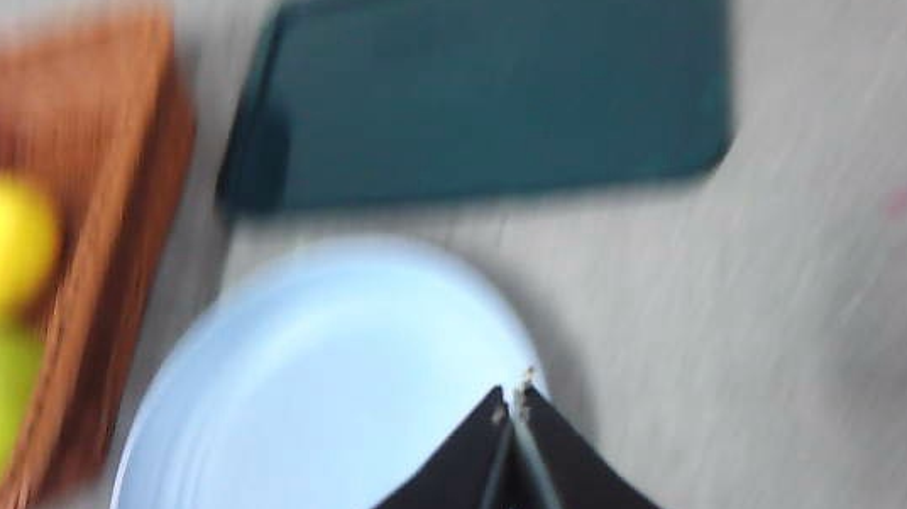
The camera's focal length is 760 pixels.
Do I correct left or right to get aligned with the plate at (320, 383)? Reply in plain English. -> Left for the plate.
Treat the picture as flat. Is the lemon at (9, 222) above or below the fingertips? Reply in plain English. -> The lemon at (9, 222) appears above the fingertips in the picture.
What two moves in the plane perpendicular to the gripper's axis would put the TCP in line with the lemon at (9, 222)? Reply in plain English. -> It's 10.4 in left and 2.2 in down in the gripper's frame.
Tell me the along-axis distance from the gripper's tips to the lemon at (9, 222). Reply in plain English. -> About 11.0 in.
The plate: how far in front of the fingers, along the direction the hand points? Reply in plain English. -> It's 7.7 in.
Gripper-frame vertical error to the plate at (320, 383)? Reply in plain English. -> For the arm to point straight at the plate at (320, 383), its up/down shift in the end effector's frame is 4.1 in down.
